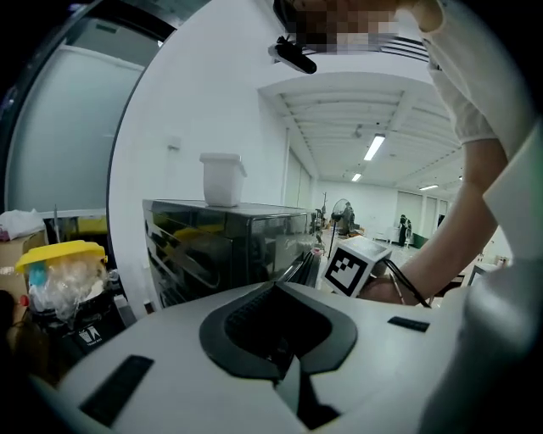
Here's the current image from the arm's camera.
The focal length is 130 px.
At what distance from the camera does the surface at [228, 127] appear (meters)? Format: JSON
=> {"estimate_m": 1.07}
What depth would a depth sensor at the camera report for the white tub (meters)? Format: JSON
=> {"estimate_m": 0.22}
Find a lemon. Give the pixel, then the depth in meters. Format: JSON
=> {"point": null, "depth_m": null}
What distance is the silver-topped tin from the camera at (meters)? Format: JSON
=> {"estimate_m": null}
